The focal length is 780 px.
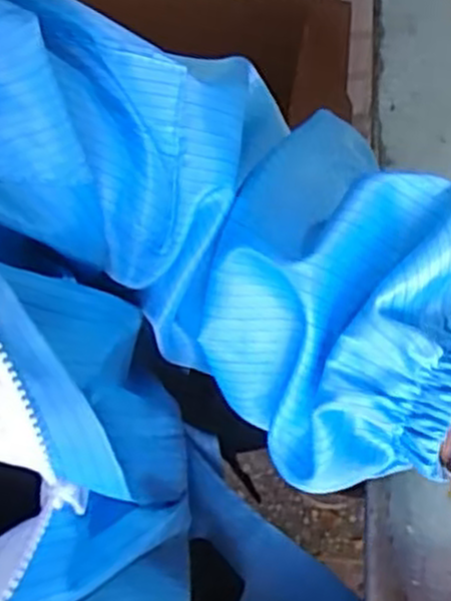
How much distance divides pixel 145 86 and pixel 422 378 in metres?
0.17

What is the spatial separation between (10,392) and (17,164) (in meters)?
0.09

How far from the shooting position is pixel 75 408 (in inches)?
11.13

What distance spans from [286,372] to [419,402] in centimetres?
6.3

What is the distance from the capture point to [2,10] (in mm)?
263

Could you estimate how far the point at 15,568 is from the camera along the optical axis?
26.7 cm

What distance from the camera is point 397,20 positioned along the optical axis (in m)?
0.57

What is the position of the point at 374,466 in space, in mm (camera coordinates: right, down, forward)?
(68, 74, 355)

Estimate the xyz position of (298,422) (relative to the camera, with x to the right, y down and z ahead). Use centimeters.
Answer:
(3.1, 5.0, 33.4)

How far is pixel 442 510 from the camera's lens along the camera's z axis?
1.335 ft

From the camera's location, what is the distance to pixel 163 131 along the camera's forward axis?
13.11 inches

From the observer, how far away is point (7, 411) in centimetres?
25.9

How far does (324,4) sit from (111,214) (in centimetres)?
59.4

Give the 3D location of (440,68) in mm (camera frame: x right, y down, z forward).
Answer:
(156, -168, 540)

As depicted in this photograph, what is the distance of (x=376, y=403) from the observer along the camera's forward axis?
0.30 metres

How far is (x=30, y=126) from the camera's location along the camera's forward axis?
287mm
